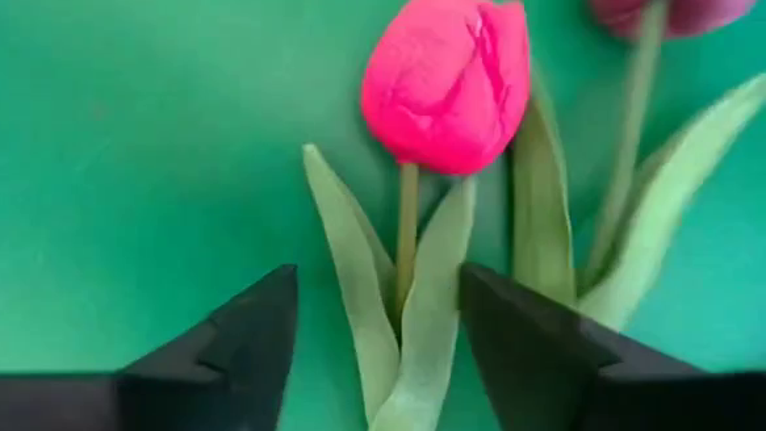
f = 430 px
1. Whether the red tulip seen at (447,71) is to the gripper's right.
yes
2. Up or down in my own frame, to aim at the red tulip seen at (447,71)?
up
